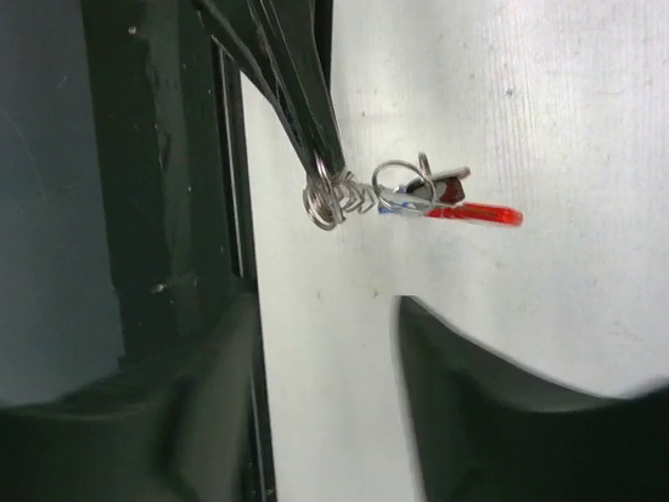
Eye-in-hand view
The surface at (226,233) and the surface at (481,3) sit about 28.4 cm from each other.
The surface at (372,378) lies at roughly 41.4 cm from the camera.
Relative to the camera, the surface at (95,101) sits at a depth of 46.0 cm.
The distance between the lens and the surface at (226,233) is 43.9 cm.
Relative to the surface at (439,436), the surface at (447,246) is further back by 29.6 cm.
The surface at (420,21) is at a depth of 37.3 cm.
The photo places the surface at (481,3) at a depth of 35.9 cm.
